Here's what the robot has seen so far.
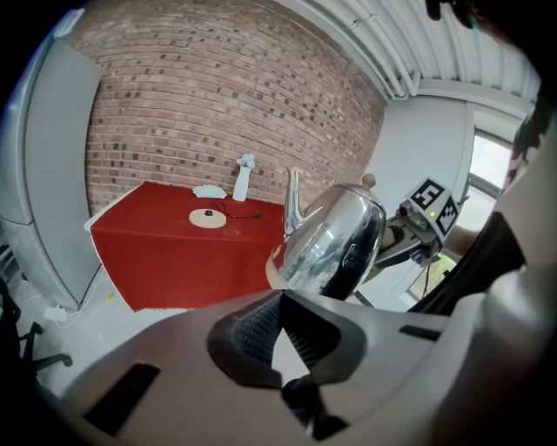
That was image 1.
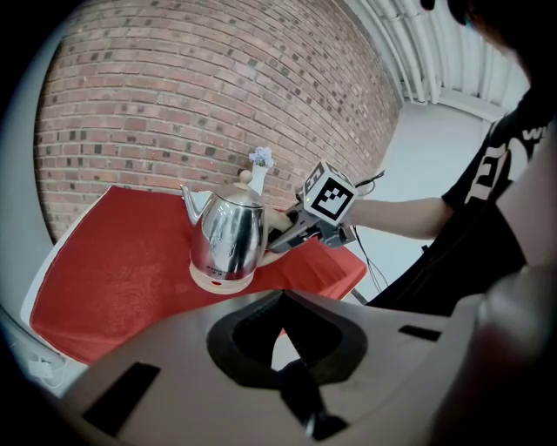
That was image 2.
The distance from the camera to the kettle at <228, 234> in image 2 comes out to 20.8 centimeters.
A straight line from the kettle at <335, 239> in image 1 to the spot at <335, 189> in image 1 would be 7.2 centimeters long.
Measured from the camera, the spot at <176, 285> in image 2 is 21.5 centimeters away.
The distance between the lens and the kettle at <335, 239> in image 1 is 15.0 centimeters.
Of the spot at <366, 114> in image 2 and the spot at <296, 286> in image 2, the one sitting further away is the spot at <366, 114> in image 2.
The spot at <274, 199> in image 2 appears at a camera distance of 85.9 centimeters.
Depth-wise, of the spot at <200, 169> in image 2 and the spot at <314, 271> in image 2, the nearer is the spot at <314, 271> in image 2.
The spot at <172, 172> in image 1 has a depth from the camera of 71.4 centimeters.
